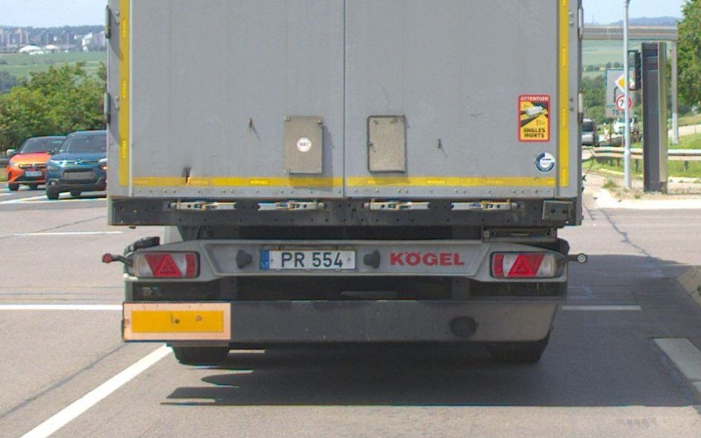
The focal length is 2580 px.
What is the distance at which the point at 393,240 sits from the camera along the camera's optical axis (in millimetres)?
16669

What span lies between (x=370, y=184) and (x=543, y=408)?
1553 millimetres

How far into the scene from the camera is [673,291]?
23.8 m

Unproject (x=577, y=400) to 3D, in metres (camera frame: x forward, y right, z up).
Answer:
(13.74, 1.21, -0.96)

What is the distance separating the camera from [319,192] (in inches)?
528

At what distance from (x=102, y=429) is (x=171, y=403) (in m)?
0.92

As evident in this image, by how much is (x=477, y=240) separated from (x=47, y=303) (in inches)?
278

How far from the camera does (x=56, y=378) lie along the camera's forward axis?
1574cm

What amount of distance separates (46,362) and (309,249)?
1.84m

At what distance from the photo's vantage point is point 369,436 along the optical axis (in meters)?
12.8

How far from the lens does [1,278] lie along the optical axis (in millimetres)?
25948

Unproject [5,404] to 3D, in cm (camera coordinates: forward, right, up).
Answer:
(1426, -188, -101)

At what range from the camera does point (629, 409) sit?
1412 cm

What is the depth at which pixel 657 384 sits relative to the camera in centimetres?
1548

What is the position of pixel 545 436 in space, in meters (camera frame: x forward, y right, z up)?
(12.98, 0.98, -1.08)

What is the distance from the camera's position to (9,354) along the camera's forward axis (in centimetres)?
1743
